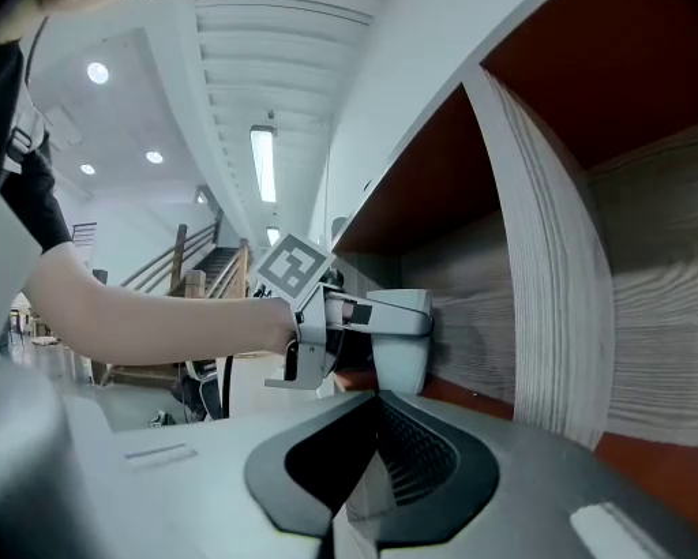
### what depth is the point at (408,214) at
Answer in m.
0.213

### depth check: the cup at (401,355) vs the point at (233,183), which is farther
point at (233,183)

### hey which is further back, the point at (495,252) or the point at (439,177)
point at (495,252)

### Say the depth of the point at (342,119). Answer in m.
1.153

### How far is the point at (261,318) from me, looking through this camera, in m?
0.216

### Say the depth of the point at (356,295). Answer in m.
0.346

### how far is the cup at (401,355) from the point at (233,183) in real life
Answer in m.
3.075

